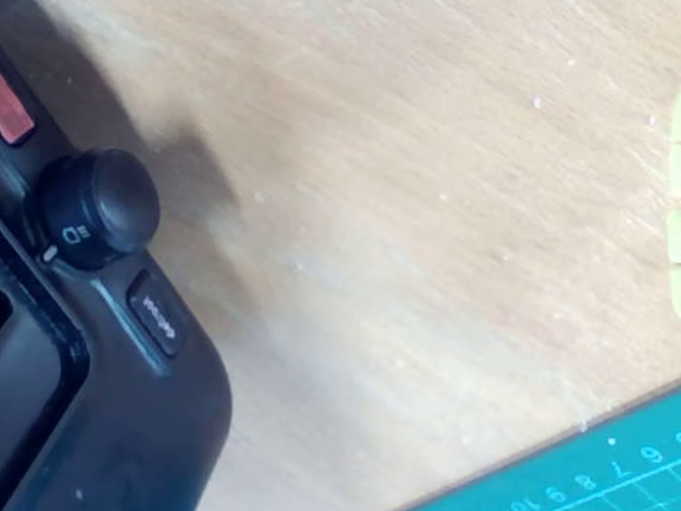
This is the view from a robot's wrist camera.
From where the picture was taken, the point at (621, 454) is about 0.345 m away.
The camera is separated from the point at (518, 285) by 0.315 m.
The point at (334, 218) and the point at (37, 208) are 0.109 m apart.
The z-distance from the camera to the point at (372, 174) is 0.302 m.
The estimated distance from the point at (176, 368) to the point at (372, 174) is 0.095 m.
